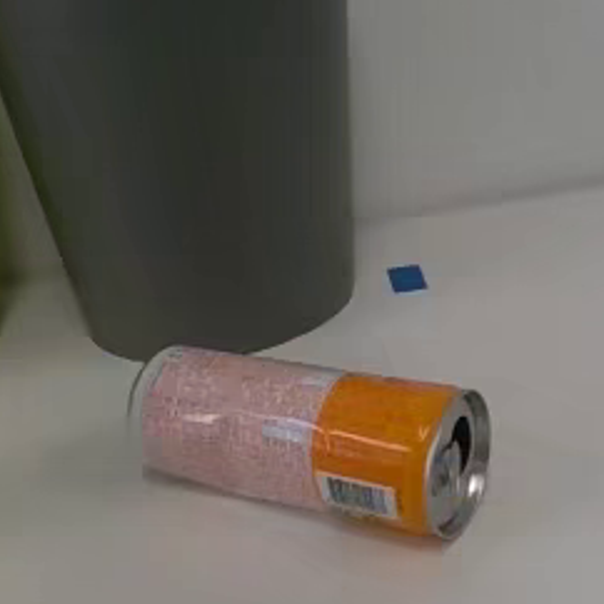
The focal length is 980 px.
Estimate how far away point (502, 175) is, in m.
0.642
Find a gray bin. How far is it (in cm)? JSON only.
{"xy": [178, 96], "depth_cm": 43.6}
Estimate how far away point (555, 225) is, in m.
0.594
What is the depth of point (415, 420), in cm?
32.4
